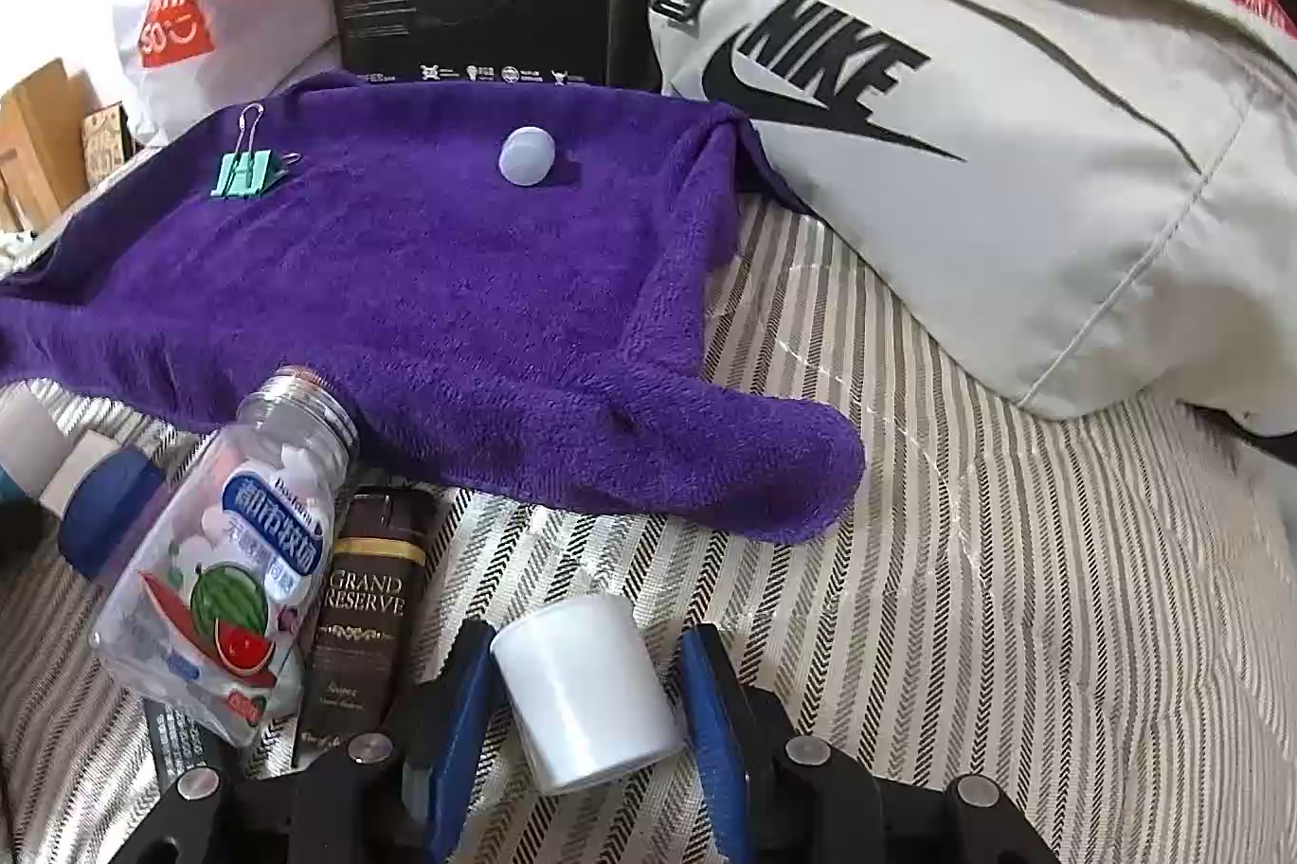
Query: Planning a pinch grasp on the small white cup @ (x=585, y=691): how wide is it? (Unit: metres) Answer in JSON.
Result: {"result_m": 0.026}
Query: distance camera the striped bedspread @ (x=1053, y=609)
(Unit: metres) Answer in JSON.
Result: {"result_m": 0.128}
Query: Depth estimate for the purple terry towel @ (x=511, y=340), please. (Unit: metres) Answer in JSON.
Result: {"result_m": 0.174}
